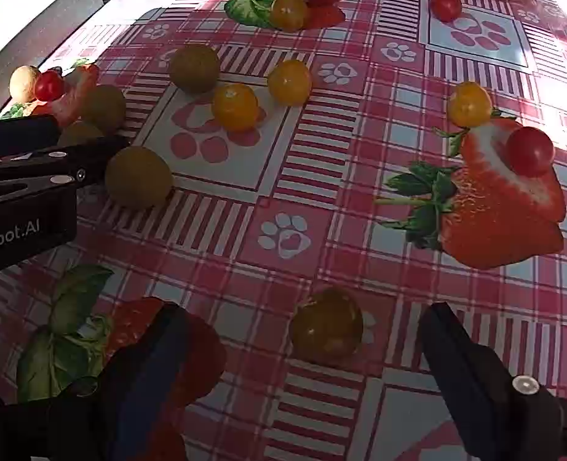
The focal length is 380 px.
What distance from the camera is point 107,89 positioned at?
164mm

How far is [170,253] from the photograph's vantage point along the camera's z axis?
0.460 feet

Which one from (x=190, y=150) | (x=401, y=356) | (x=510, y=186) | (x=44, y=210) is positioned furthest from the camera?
(x=190, y=150)

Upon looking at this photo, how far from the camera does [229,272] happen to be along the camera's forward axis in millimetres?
134

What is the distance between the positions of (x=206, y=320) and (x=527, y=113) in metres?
0.179

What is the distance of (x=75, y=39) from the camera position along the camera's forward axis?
0.228m

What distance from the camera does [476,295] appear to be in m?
0.121

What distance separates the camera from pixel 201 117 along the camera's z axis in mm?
172

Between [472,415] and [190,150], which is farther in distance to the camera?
[190,150]

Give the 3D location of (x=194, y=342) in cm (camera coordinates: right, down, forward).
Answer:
(-3.1, 3.8, 12.4)

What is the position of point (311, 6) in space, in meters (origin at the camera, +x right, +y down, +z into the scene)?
(0.016, -0.142, 0.210)

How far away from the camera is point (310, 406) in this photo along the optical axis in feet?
0.363

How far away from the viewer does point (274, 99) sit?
0.569 feet

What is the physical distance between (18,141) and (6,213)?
0.329ft

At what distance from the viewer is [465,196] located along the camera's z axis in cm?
14.0

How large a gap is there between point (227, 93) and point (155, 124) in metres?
0.046

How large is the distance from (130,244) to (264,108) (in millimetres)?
87

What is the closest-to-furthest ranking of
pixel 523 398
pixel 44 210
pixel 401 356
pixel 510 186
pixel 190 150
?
1. pixel 523 398
2. pixel 44 210
3. pixel 401 356
4. pixel 510 186
5. pixel 190 150

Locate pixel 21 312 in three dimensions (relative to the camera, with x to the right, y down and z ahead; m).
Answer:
(-0.113, 0.036, 0.132)

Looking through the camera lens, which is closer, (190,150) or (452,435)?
(452,435)

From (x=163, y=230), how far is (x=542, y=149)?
0.515 ft

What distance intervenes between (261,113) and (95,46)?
15.0 cm
